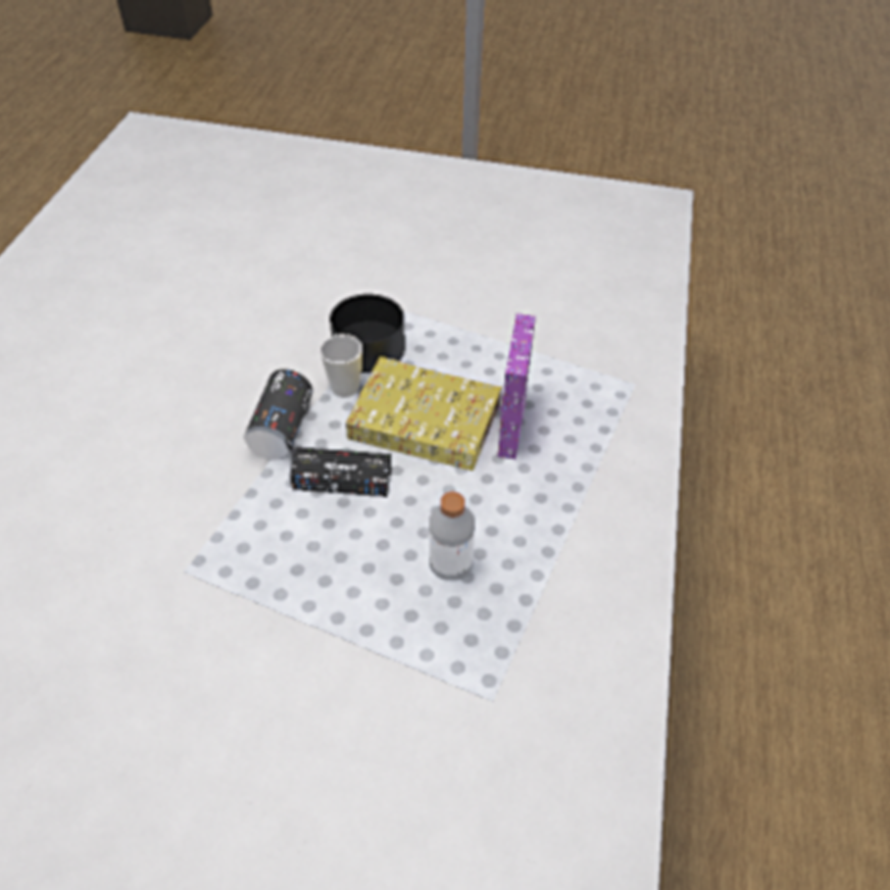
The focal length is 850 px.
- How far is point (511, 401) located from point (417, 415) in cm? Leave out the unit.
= 15.4
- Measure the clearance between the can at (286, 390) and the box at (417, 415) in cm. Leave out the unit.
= 6.1
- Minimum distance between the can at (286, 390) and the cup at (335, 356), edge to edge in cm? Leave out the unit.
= 2.7
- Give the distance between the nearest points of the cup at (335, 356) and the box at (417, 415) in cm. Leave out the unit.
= 1.6
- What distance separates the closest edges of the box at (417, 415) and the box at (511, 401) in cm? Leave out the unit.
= 0.9
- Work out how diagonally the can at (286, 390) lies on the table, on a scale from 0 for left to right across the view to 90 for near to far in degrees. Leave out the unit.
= 80
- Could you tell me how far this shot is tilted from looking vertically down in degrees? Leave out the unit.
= 42
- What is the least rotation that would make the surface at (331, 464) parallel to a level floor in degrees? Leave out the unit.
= 0
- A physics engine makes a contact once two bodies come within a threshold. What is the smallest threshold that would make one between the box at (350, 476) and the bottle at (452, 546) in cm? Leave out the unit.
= 10.5
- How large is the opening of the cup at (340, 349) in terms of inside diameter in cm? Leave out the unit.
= 5.7
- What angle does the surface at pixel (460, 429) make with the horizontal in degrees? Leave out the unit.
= 0
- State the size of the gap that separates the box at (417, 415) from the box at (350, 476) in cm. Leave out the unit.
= 3.1
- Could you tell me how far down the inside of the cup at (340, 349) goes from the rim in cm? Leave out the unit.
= 7.6
